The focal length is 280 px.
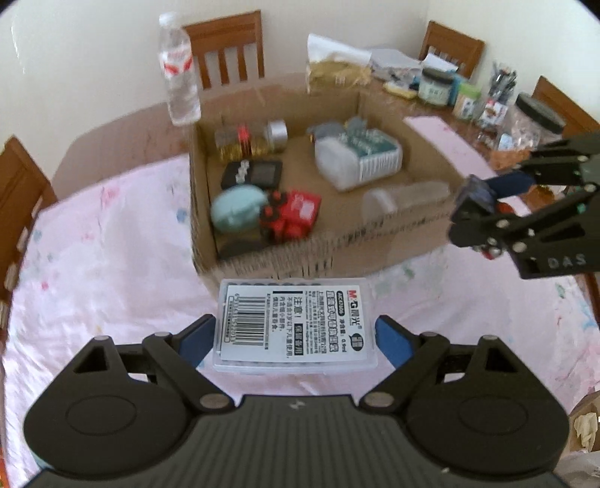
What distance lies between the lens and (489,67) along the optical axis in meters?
0.823

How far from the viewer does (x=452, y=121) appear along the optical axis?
457 millimetres

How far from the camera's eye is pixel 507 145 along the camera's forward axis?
33.8 centimetres

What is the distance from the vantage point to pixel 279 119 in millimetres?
355

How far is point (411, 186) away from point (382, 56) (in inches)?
46.62

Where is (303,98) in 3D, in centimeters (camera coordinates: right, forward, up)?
(0.8, 34.2, 21.1)

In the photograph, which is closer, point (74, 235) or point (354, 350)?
point (354, 350)

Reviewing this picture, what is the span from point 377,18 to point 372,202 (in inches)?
54.75

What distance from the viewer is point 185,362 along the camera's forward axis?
0.248ft

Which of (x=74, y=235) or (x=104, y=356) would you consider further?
(x=74, y=235)

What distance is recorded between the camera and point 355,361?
13.2cm

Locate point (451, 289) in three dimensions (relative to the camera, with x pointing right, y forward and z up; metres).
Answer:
(0.153, 0.246, -0.037)

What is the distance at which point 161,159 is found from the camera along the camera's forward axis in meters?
0.389

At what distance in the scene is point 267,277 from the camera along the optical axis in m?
0.202

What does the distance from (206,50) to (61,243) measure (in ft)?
3.322

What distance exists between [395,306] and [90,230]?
379mm

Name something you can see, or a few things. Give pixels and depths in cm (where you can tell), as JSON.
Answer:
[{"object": "clear tub", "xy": [405, 195]}, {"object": "box", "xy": [263, 262], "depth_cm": 18.7}, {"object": "flat case", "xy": [294, 325], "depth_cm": 14.3}]

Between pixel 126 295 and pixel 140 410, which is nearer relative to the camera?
pixel 140 410
